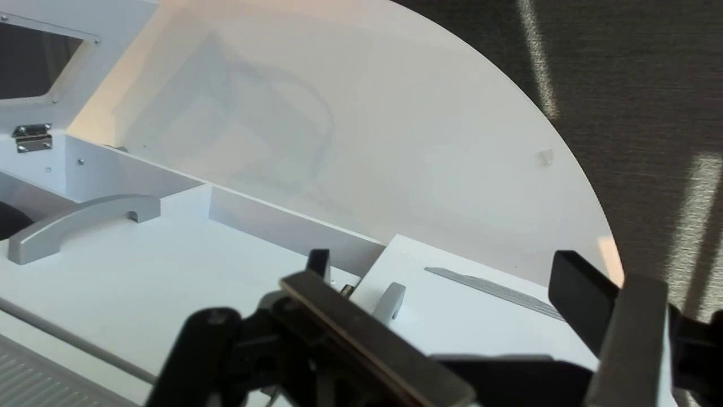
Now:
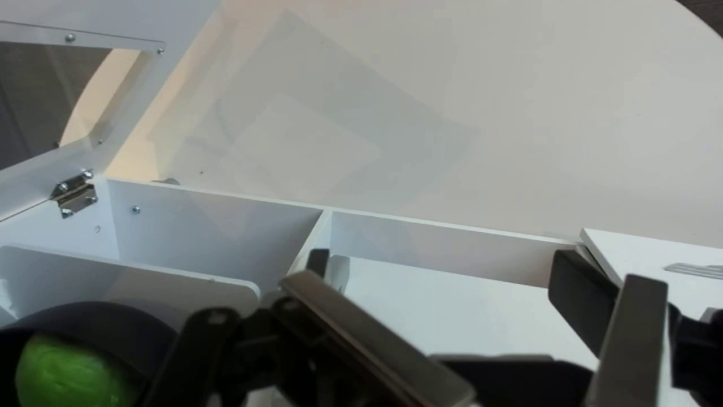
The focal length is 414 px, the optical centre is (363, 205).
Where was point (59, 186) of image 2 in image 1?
[19, 128]
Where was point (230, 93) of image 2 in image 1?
[170, 87]
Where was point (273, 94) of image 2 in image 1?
[199, 92]
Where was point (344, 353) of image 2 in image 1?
on the gripper
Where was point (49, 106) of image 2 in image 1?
[6, 66]
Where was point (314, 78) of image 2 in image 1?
[228, 85]
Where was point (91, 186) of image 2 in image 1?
[49, 136]
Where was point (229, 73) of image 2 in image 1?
[171, 72]
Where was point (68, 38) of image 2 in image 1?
[2, 18]
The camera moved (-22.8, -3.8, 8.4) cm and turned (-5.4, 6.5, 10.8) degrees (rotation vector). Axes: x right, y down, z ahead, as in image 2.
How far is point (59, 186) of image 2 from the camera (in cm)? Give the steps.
Same point in image 1: (19, 128)
Lens distortion: small
With the camera's turn undone = (19, 128) rotated by (5.4, -6.5, -10.8) degrees = (-89, 156)
Parallax in x = -89 - 59 = -148 px
Pixels from centre = -89 - 363 = -452 px
Depth = (focal length * move right - pixels from centre * move ahead) / parallax = (414 * (-22.8) - (-452) * 8.4) / (-148) = (-9439.2 - (-3796.8)) / (-148) = -5642.4 / (-148) = 38.1 cm
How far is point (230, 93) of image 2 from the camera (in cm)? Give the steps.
Same point in image 1: (170, 87)
Lens distortion: small
With the camera's turn undone = (170, 87) rotated by (5.4, -6.5, -10.8) degrees = (78, 81)
Parallax in x = 78 - 230 = -152 px
Pixels from centre = 78 - 363 = -285 px
Depth = (focal length * move right - pixels from centre * move ahead) / parallax = (414 * (-22.8) - (-285) * 8.4) / (-152) = (-9439.2 - (-2394)) / (-152) = -7045.2 / (-152) = 46.4 cm
